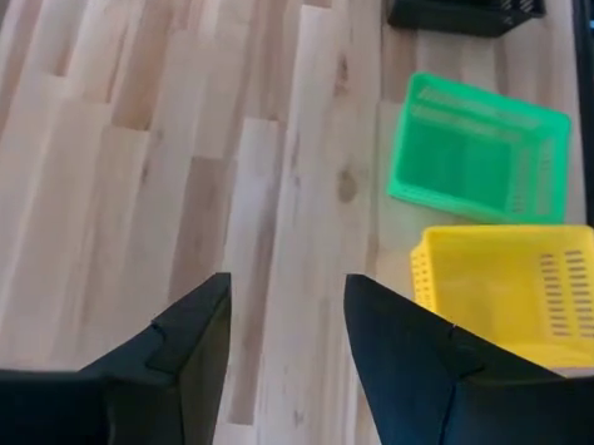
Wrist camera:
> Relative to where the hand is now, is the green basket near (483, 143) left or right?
right
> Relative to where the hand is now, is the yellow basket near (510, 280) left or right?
right
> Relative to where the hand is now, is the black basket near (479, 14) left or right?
right
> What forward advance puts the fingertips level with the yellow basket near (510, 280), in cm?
25.1
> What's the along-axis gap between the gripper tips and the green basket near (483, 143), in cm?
32.6
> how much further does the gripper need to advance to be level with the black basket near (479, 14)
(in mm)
371
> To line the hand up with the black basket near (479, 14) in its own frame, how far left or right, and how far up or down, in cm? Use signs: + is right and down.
(21.8, -11.7)
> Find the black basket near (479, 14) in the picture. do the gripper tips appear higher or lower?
lower
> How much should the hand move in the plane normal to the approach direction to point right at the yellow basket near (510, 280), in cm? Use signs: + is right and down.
(23.2, 12.9)
